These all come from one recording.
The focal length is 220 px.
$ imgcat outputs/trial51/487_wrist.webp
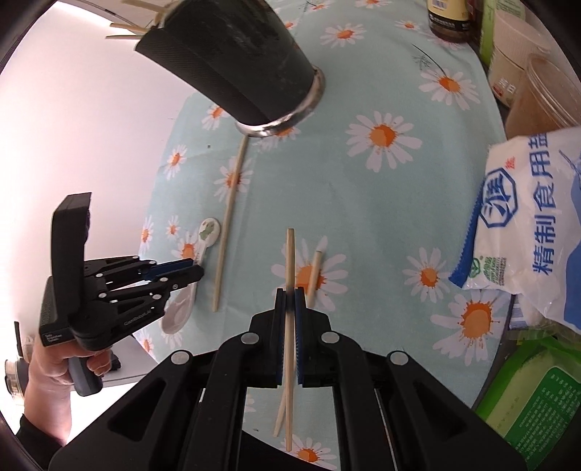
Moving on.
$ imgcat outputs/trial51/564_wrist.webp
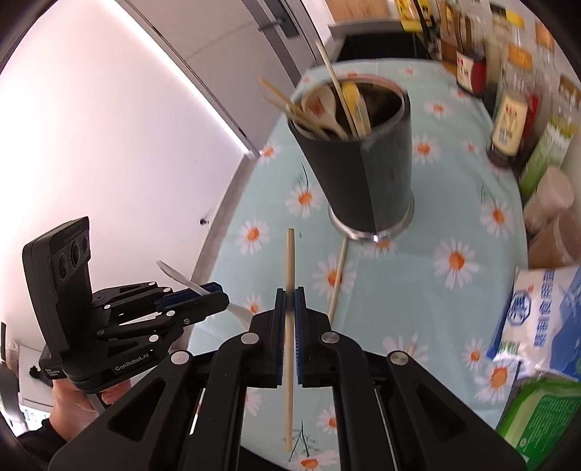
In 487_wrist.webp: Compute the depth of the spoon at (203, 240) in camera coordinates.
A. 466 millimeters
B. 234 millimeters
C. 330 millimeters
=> B
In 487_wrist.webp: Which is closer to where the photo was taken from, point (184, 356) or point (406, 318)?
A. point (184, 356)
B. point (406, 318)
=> A
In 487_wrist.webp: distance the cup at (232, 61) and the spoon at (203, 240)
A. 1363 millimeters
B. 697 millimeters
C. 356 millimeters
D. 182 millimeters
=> D
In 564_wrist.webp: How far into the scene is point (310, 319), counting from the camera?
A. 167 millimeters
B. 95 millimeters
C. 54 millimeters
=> B
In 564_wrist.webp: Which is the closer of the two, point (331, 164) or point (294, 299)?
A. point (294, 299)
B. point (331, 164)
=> A
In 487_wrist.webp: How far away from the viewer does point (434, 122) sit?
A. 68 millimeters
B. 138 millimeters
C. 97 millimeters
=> B
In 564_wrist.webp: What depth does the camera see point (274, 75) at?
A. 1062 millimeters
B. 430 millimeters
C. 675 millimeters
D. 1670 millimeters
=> A
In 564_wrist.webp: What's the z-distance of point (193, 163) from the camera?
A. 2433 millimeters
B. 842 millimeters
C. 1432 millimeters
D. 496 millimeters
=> C
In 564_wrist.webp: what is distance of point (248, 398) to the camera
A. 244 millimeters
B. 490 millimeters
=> A
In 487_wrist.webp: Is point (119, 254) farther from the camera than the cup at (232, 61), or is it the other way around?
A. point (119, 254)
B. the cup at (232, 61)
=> A
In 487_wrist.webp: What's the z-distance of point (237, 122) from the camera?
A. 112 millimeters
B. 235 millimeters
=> B
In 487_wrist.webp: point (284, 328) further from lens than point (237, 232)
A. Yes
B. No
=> B
